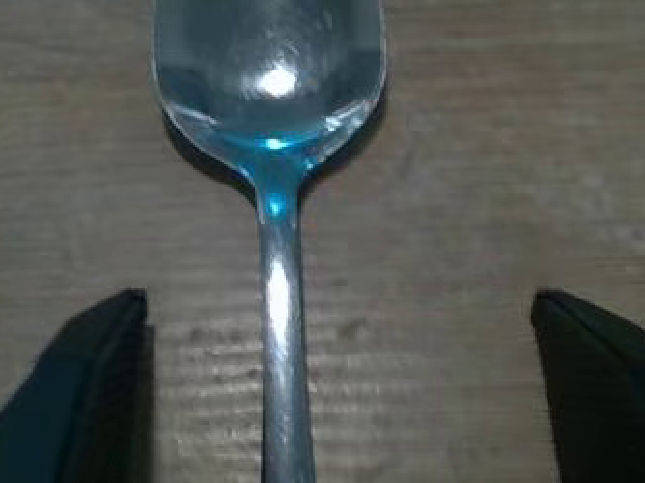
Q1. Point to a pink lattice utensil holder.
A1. This image doesn't seem to have a pink lattice utensil holder in it.

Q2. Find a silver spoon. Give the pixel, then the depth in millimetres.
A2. x=269, y=14, 123mm

